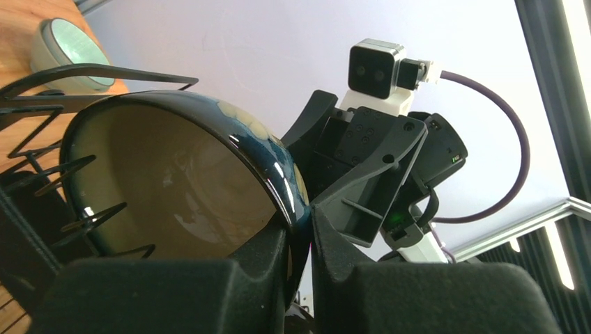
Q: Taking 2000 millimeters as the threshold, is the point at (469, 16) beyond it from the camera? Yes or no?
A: No
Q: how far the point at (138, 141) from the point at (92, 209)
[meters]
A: 0.045 meters
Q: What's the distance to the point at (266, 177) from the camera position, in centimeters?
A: 11.0 centimeters
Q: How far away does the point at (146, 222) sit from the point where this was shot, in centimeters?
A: 17.5 centimeters
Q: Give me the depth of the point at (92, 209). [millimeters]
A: 156 millimeters
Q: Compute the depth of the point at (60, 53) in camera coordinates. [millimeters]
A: 423 millimeters
